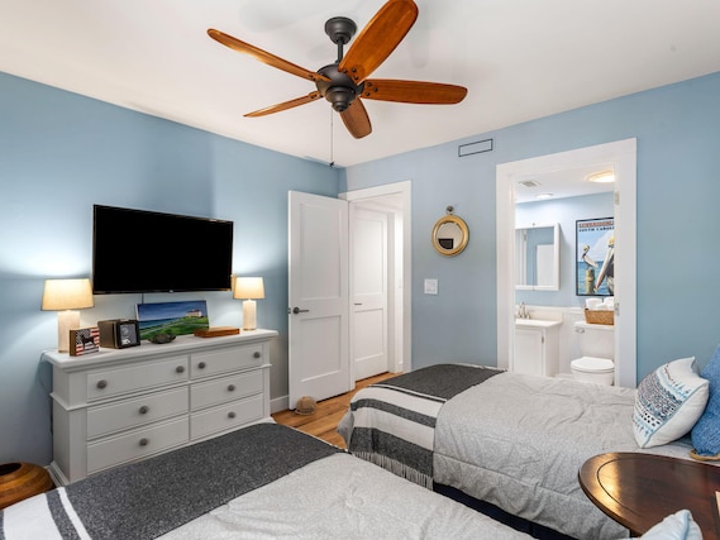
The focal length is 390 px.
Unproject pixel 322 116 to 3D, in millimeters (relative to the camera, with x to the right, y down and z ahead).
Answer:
(-287, -1155, 2938)

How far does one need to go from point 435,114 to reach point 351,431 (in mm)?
2269

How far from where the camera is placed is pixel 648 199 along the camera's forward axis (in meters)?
2.53

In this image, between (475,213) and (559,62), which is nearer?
(559,62)

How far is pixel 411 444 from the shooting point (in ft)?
6.45

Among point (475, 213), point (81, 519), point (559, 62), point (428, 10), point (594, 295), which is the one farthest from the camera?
point (594, 295)

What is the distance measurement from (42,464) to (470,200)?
3590 mm

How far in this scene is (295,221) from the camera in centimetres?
365

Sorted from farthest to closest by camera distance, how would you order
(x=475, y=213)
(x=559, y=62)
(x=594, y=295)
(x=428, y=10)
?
(x=594, y=295) > (x=475, y=213) > (x=559, y=62) > (x=428, y=10)

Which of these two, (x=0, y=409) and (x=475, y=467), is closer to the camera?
(x=475, y=467)

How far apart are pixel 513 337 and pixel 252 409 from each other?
215 centimetres

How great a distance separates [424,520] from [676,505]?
26.2 inches

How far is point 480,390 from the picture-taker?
2193 mm

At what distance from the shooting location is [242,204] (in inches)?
138

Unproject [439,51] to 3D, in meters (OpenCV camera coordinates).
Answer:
(0.42, -1.16, 2.07)

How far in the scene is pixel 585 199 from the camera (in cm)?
455

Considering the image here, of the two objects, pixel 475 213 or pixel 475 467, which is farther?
pixel 475 213

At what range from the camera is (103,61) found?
2182 millimetres

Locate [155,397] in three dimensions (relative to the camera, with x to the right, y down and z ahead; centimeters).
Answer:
(-132, 82, 251)

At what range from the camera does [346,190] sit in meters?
4.35

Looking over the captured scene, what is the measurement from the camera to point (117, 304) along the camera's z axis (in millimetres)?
2730

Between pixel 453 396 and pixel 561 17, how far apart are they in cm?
191

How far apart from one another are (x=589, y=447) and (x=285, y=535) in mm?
1223
